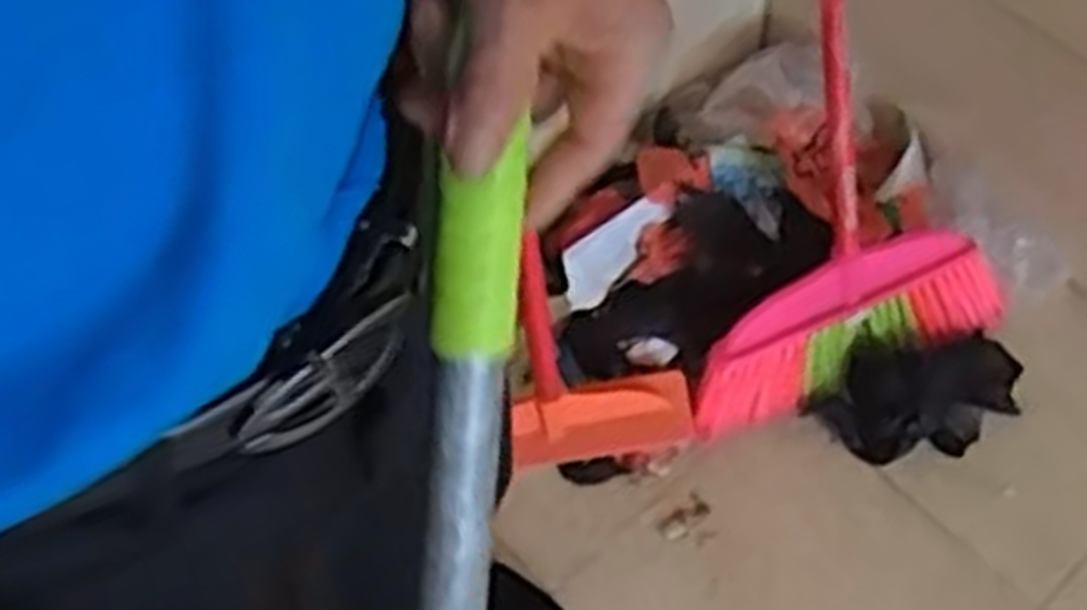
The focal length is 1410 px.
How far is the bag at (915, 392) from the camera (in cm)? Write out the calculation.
Edges: (808, 409), (1014, 386)
Real span ~ 19.6 cm
Apparent span = sqrt((1014 - 808)**2 + (409 - 386)**2) = 207 px
Distance from the camera = focal length * real span / apparent span = 1410 * 19.6 / 207 = 133.5 cm
